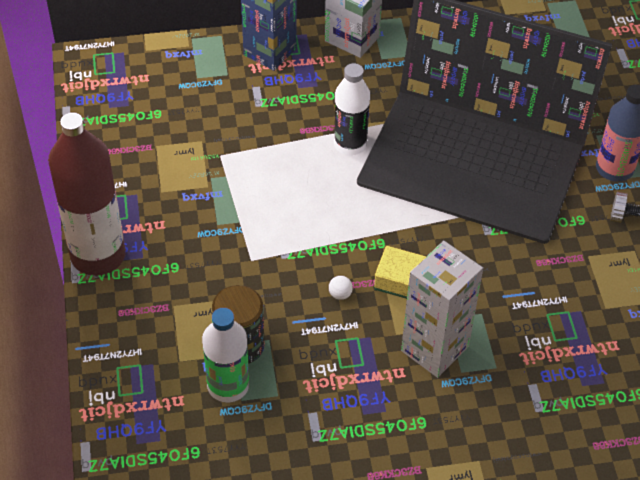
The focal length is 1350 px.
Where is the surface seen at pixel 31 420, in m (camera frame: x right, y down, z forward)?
(-0.462, 0.289, 2.165)

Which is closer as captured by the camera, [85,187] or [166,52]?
[85,187]

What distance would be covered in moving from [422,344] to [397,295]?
0.138 m

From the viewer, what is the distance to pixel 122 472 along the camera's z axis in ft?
6.265

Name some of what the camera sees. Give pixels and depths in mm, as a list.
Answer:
- ball (340, 287): 2066 mm

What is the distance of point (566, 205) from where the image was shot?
2.212 metres

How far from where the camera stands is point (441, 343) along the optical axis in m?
1.937

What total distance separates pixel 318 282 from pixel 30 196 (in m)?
0.705

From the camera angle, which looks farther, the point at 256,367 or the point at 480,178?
the point at 480,178

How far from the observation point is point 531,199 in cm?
220.3

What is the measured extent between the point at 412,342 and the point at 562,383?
0.232m

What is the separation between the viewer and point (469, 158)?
2253 mm

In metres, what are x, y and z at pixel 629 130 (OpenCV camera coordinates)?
(0.491, -0.174, 2.144)

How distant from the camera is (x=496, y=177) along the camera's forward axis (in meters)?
2.229

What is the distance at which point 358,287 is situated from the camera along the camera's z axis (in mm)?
2108

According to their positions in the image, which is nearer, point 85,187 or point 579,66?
point 85,187

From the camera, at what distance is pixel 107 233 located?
2.047m

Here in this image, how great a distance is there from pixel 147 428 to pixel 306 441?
0.757ft
